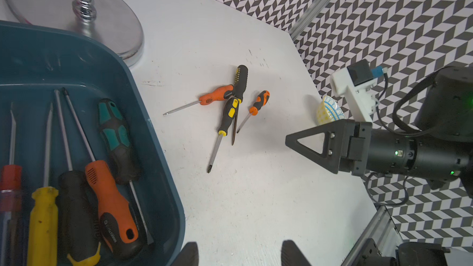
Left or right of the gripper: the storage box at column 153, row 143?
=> Hmm, left.
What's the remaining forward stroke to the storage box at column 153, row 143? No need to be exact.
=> Close to 0.10 metres.
